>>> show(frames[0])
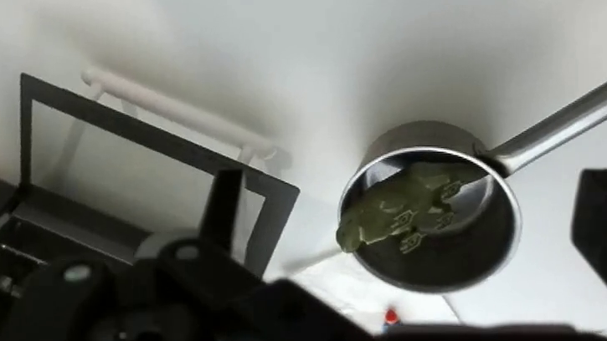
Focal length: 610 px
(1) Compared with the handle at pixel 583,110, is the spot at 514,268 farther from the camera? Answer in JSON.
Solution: {"answer": true}
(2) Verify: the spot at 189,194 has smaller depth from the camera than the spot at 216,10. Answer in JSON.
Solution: {"answer": false}
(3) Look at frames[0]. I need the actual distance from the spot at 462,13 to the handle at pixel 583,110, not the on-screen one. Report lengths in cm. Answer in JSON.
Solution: {"answer_cm": 14}
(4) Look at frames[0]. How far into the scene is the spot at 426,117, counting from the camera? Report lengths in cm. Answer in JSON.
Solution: {"answer_cm": 57}
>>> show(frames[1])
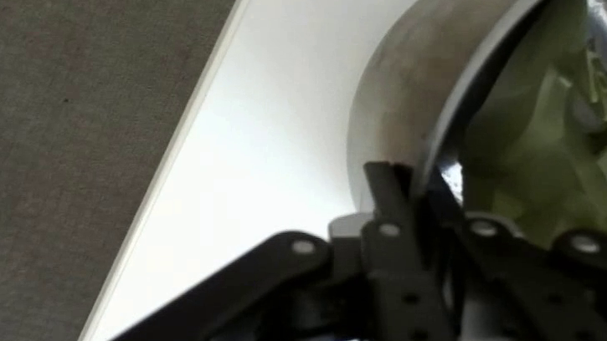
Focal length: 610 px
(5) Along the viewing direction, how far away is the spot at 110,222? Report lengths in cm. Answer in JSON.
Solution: {"answer_cm": 106}
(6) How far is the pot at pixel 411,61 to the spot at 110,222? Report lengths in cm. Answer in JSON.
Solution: {"answer_cm": 95}
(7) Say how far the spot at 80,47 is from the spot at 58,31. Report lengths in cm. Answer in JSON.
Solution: {"answer_cm": 4}
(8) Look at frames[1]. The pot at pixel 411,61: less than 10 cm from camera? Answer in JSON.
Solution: {"answer": false}
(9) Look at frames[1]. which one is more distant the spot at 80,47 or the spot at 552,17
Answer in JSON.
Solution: {"answer": "spot at 80,47"}
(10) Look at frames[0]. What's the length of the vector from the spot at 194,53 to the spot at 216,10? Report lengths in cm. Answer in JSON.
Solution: {"answer_cm": 5}
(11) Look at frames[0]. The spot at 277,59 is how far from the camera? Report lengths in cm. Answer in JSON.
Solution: {"answer_cm": 57}
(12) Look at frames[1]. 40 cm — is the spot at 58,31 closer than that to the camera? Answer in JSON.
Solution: {"answer": false}
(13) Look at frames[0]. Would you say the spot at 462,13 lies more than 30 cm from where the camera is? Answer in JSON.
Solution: {"answer": true}
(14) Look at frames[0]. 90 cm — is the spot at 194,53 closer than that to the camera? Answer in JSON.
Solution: {"answer": true}
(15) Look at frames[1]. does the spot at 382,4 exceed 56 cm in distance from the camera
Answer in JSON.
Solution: {"answer": false}
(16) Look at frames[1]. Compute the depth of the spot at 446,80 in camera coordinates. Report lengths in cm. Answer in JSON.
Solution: {"answer_cm": 15}
